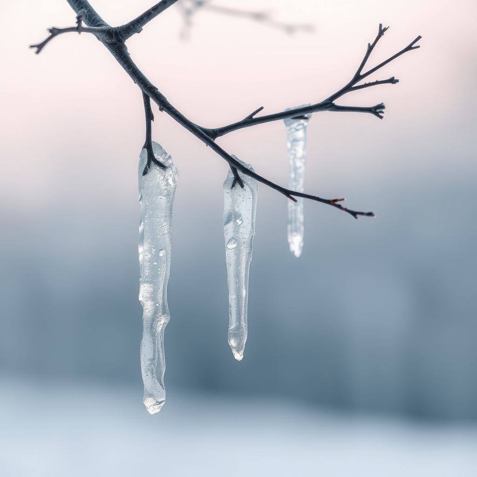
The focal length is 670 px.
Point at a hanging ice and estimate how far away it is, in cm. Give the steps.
Position in the image: (155, 269)
Endpoints: (153, 412), (157, 143)
Apparent span = √((157 − 153)² + (412 − 143)²) = 269 px
Real span ≈ 12.0 cm
Distance from the camera = focal length × real span / apparent span = 670 × 12.0 / 269 = 29.9 cm
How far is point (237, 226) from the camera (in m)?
0.300
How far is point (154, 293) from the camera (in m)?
0.302
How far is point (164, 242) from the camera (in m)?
0.299
